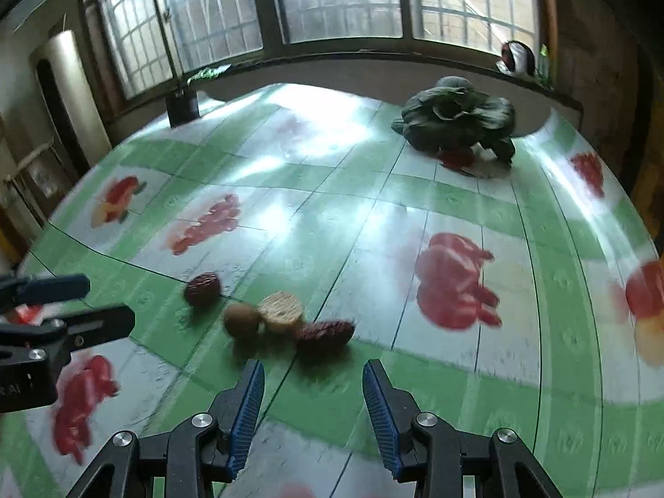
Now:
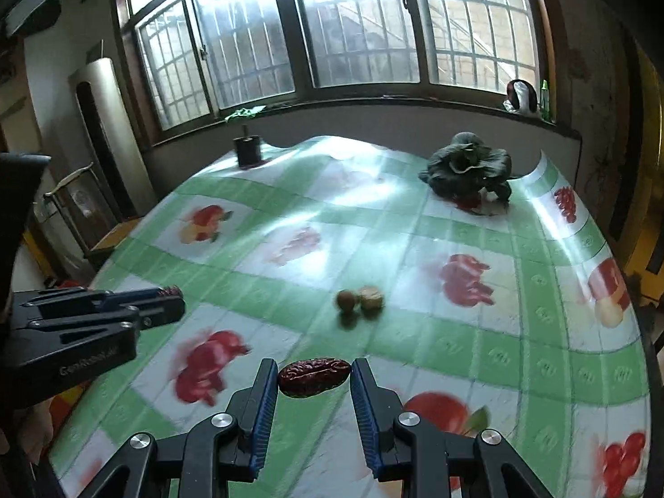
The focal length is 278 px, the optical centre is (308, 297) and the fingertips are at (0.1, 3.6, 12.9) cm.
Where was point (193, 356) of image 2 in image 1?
[69, 389]
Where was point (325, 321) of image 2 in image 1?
[212, 354]
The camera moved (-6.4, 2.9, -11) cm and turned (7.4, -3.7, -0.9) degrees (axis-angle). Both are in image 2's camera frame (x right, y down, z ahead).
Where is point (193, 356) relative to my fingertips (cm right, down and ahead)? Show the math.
In image 1: (69, 389)
Lens distortion: too large to triangulate
Depth by eye: about 26.2 cm
Right of the camera: about -11.8 cm
Down from the camera: about 6.0 cm
Offset = (right, down, depth) - fingertips = (-11.8, 6.0, 26.2) - (0.1, 3.6, 12.9) = (-11.9, 2.4, 13.3) cm
Between the fingers? no
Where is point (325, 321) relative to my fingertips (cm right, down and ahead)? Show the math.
In image 1: (212, 354)
Lens distortion: small
Corrected for the turn = (212, 354) rotated by (-7.4, 3.7, 0.9) degrees = (228, 390)
Parallax in x = 228 - 325 = -97 px
Pixels from centre = 228 - 308 = -80 px
Depth = (focal length * move right - pixels from centre * move ahead) / parallax = (278 * (-6.4) - (-80) * (-11)) / (-97) = (-1779.2 - 880) / (-97) = -2659.2 / (-97) = 27.4 cm
Right of the camera = (x - centre x) * depth / focal length = (325 - 308) * 27.4 / 278 = 1.7 cm
Down from the camera = (y - centre y) * depth / focal length = (321 - 297) * 27.4 / 278 = 2.4 cm
Offset = (right, down, depth) - fingertips = (1.7, 2.4, 27.4) - (0.1, 3.6, 12.9) = (1.6, -1.2, 14.5) cm
Between the fingers? no
